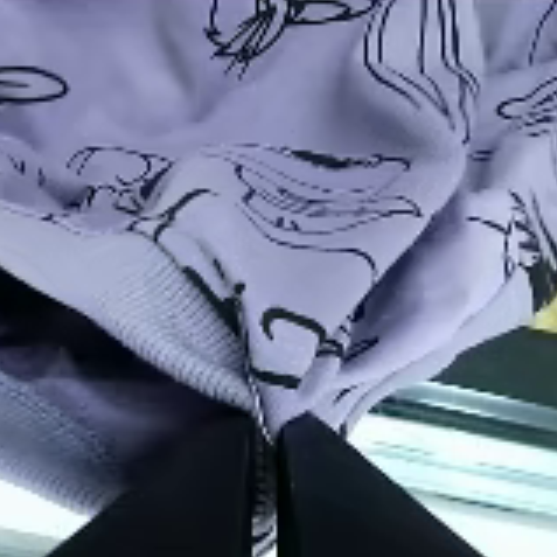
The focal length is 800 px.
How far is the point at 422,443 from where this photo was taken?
43.7 cm

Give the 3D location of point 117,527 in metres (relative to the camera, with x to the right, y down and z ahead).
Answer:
(-0.021, 0.033, 0.104)

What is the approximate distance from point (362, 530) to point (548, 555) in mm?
387

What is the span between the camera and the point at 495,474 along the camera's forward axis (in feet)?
1.444

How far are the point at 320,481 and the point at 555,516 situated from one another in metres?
0.365

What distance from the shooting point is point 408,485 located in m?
0.442

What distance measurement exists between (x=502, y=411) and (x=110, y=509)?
358mm

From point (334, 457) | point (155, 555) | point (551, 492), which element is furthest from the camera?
point (551, 492)

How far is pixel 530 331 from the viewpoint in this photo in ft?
1.396

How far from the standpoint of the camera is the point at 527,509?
44.4 centimetres

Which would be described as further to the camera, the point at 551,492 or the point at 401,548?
the point at 551,492

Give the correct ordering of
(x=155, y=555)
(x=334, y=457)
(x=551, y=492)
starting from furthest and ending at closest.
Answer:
(x=551, y=492) → (x=334, y=457) → (x=155, y=555)

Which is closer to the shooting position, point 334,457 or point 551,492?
point 334,457

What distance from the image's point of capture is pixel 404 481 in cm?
44.2

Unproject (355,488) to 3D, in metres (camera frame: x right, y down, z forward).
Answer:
(0.012, 0.033, 0.123)

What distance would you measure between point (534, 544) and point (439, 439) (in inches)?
3.32

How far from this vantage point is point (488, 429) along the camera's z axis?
0.435m

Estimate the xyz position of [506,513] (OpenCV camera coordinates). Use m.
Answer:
(0.127, 0.131, 0.444)

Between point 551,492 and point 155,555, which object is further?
point 551,492

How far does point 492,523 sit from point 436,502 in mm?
34

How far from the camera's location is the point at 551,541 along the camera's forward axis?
1.468 feet

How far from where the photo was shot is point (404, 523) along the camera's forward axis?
0.112 meters
